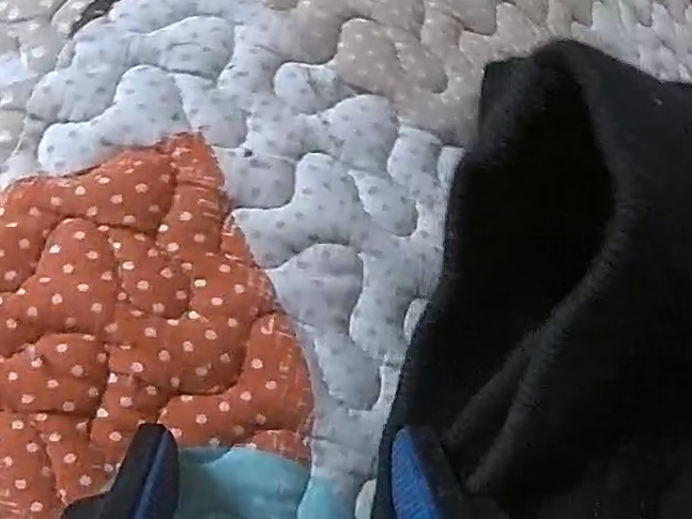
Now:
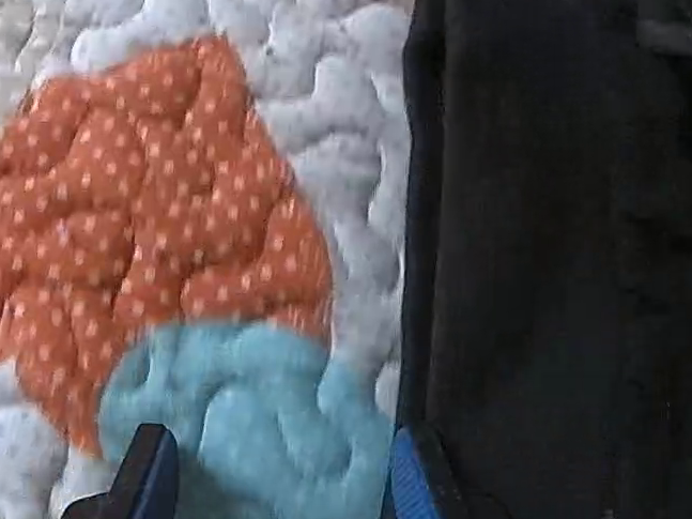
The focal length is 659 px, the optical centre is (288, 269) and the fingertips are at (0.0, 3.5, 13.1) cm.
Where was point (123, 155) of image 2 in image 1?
[95, 271]
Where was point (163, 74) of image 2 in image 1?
[136, 179]
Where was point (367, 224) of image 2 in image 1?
[348, 338]
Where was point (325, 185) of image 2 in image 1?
[306, 299]
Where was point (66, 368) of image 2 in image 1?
[44, 500]
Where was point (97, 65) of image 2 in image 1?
[66, 168]
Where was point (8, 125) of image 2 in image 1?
out of view
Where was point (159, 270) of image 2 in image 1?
[136, 396]
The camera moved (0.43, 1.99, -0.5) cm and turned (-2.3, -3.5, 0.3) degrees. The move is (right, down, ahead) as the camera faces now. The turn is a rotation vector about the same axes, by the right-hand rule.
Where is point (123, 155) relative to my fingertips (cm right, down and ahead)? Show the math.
In image 1: (95, 271)
Lens distortion: small
Without the rotation = (95, 271) rotated by (2.3, 3.5, -0.3) degrees = (138, 246)
Parallax in y = 246 - 155 = 91 px
Pixels from centre = 246 - 269 = -23 px
Depth = (focal length * move down - pixels from centre * move ahead) / parallax = (659 * 1.99 - (-23) * (-0.5)) / 91 = (1311.41 - 11.5) / 91 = 1299.91 / 91 = 14.3 cm
Right of the camera = (x - centre x) * depth / focal length = (123 - 288) * 14.3 / 659 = -3.6 cm
Down from the camera = (y - centre y) * depth / focal length = (155 - 269) * 14.3 / 659 = -2.5 cm
Offset = (right, down, depth) - fingertips = (-3.6, -2.5, 14.3) - (0.0, 3.5, 13.1) = (-3.6, -6.0, 1.2) cm
Between the fingers? no
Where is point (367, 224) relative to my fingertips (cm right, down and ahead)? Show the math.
In image 1: (348, 338)
Lens distortion: small
Without the rotation = (348, 338) rotated by (2.3, 3.5, -0.3) degrees = (389, 311)
Parallax in y = 311 - 224 = 87 px
Pixels from centre = 311 - 269 = 42 px
Depth = (focal length * move down - pixels from centre * move ahead) / parallax = (659 * 1.99 - 42 * (-0.5)) / 87 = (1311.41 - (-21)) / 87 = 1332.41 / 87 = 15.3 cm
Right of the camera = (x - centre x) * depth / focal length = (367 - 288) * 15.3 / 659 = 1.8 cm
Down from the camera = (y - centre y) * depth / focal length = (224 - 269) * 15.3 / 659 = -1.0 cm
Offset = (right, down, depth) - fingertips = (1.8, -1.0, 15.3) - (0.0, 3.5, 13.1) = (1.8, -4.5, 2.2) cm
Between the fingers? no
